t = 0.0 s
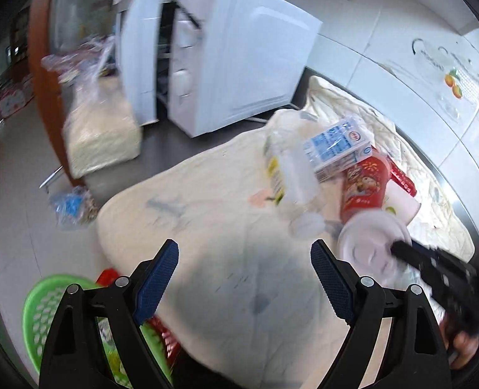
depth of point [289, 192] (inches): 8.9
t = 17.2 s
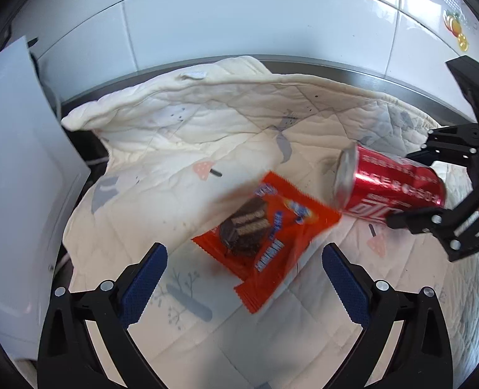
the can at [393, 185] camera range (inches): 4.6
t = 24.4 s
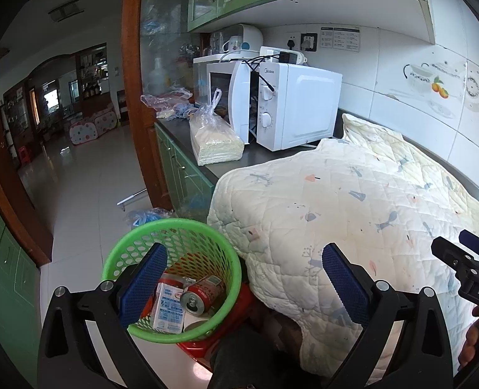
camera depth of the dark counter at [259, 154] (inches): 20.6
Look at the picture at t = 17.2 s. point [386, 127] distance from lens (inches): 7.9
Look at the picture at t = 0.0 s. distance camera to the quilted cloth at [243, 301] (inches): 6.7
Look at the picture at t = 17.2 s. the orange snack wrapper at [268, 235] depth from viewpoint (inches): 5.3
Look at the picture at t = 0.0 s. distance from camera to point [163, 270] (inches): 3.6
